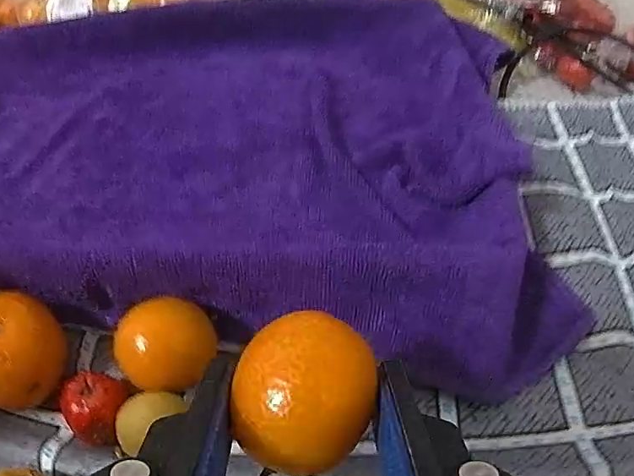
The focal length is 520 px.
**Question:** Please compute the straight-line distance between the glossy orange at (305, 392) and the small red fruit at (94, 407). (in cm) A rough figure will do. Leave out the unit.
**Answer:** 9

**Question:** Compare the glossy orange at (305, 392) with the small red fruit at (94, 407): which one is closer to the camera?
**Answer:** glossy orange

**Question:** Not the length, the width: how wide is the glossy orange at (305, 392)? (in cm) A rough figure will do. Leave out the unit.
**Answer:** 3

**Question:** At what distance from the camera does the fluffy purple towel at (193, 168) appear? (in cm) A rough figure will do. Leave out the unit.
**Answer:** 24

